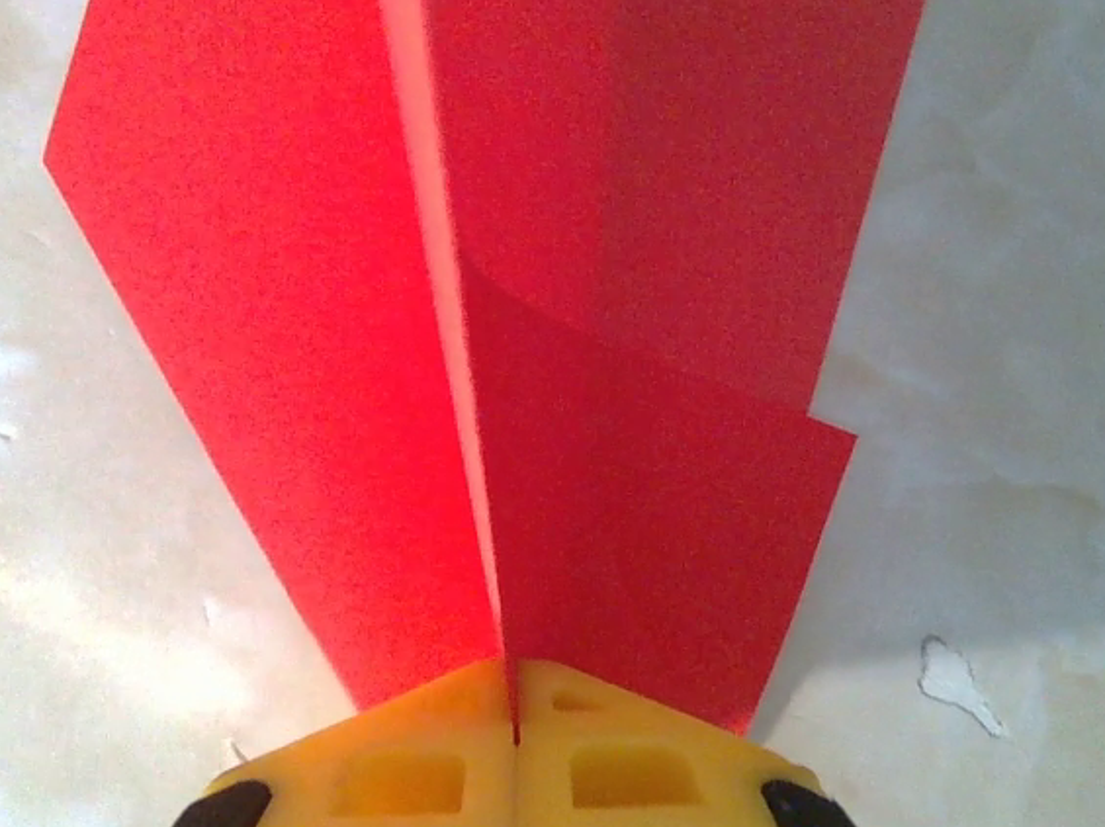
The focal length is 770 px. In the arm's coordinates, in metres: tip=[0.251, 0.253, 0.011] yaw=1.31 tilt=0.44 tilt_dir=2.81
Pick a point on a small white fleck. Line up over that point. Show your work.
Small white fleck: pixel (957, 683)
Spot straight below the gripper: (512, 687)
Offset right in the image ≈ 0.059 m
Offset up in the image ≈ -0.001 m
Image right, in the arm's axes = (cos(yaw), sin(yaw)) = (cos(1.31), sin(1.31)) = (0.258, 0.966)
Image up, in the arm's axes = (-sin(yaw), cos(yaw)) = (-0.966, 0.258)
Move = offset right * image right + offset up * image up = 0.059 * (0.258, 0.966) + (-0.001) * (-0.966, 0.258) = (0.016, 0.057) m
Target = tip + move = (0.251, 0.253) + (0.016, 0.057) = (0.267, 0.310) m
Length of the move = sqrt(0.016^2 + 0.057^2) = 0.059 m
Already lined up (within 0.02 m)? 0.059 >= 0.02, so no
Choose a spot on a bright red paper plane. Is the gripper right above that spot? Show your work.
Bright red paper plane: pixel (313, 286)
Spot straight below the gripper: (512, 687)
Offset right in the image ≈ -0.024 m
Offset up in the image ≈ 0.052 m
Image right, in the arm's axes = (cos(yaw), sin(yaw)) = (cos(1.31), sin(1.31)) = (0.258, 0.966)
Image up, in the arm's axes = (-sin(yaw), cos(yaw)) = (-0.966, 0.258)
Move = offset right * image right + offset up * image up = -0.024 * (0.258, 0.966) + 0.052 * (-0.966, 0.258) = (-0.056, -0.010) m
Target = tip + move = (0.251, 0.253) + (-0.056, -0.010) = (0.195, 0.243) m
Length of the move = sqrt((-0.056)^2 + (-0.010)^2) = 0.057 m
Lined up (within 0.02 m)? 0.057 >= 0.02, so no
